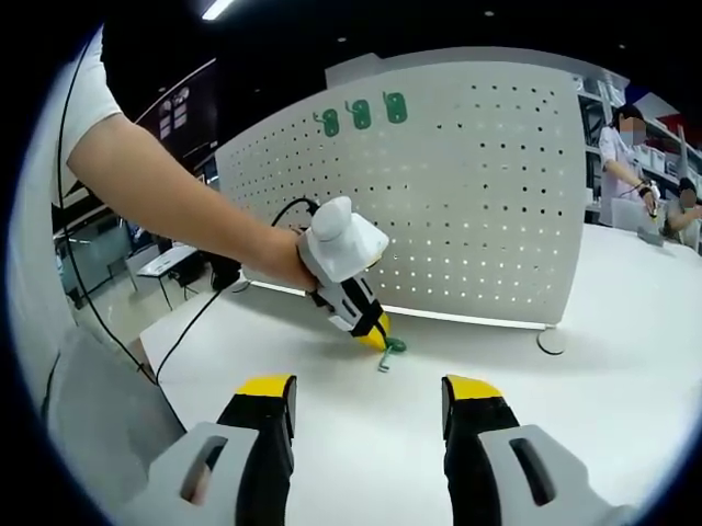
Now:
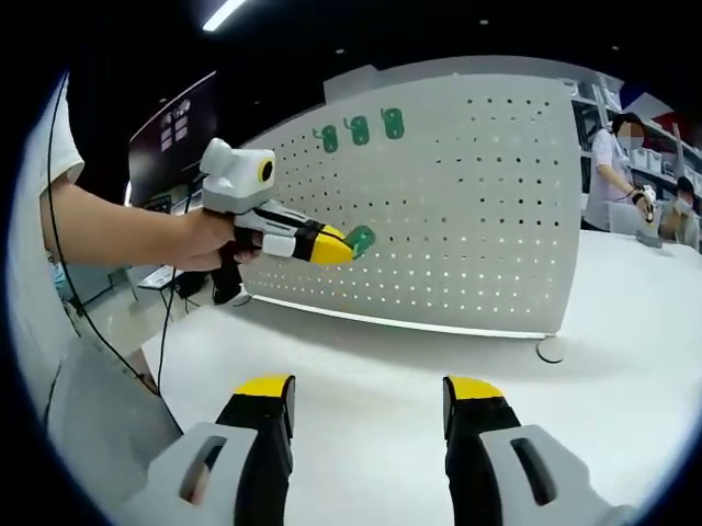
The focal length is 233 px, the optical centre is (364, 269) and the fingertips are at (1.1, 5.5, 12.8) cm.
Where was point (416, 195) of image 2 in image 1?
[418, 180]
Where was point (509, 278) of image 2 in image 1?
[511, 267]
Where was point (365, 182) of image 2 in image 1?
[366, 166]
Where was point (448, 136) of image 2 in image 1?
[450, 122]
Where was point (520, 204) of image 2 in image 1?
[524, 192]
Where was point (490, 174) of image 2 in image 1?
[494, 161]
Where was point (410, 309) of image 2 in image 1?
[410, 296]
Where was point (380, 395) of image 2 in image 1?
[379, 385]
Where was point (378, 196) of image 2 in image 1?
[380, 181]
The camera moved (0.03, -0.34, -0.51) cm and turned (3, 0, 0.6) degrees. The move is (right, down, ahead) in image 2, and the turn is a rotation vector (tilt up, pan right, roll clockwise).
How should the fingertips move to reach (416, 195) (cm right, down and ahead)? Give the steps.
Match in image 1: (418, 180)
Lens distortion: small
With the camera's turn undone = (418, 180) rotated by (-3, 0, -0.6) degrees = (416, 193)
Disparity in y = 193 - 195 = -2 px, too small to triangulate
Depth by eye ≈ 29.0 cm
Right of the camera ≈ 6.9 cm
Down from the camera ≈ -9.8 cm
From the fingertips = (right, down, depth) - fingertips = (6.9, -9.8, 29.0) - (1.1, 5.5, 12.8) = (5.8, -15.3, 16.2) cm
Would closing now pinch that exact spot? no
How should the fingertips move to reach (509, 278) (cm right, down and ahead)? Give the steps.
Match in image 1: (511, 267)
Lens distortion: too large to triangulate
Depth by eye ≈ 27.1 cm
Right of the camera ≈ 19.7 cm
Down from the camera ≈ 1.3 cm
From the fingertips = (right, down, depth) - fingertips = (19.7, 1.3, 27.1) - (1.1, 5.5, 12.8) = (18.6, -4.2, 14.3) cm
Would closing now pinch that exact spot? no
